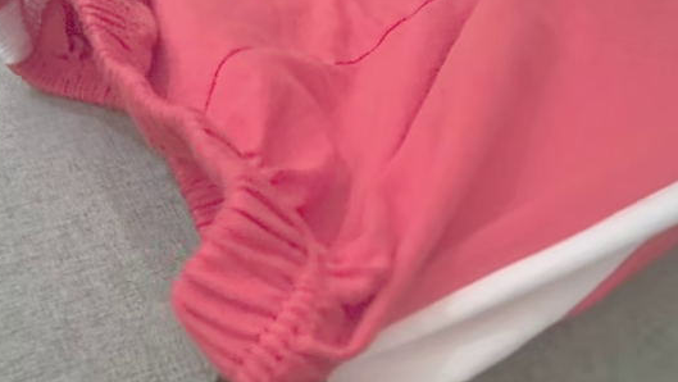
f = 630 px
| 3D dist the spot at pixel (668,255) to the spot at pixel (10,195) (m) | 0.191 |
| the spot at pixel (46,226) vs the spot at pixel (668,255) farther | spot at pixel (668,255) |
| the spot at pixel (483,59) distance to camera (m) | 0.195 |
